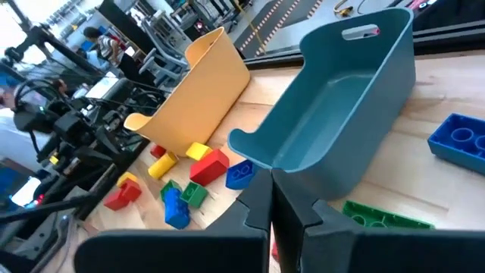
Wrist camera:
Horizontally, the green square block at (194, 194) is offset from the gripper to the left.
In the left-right direction, the blue block at (457, 140) is displaced from the claw by 15.3 cm to the right.
Centering the tool tip on the red block at (211, 167) calls for a sideways translation of 6.5 cm to the left.
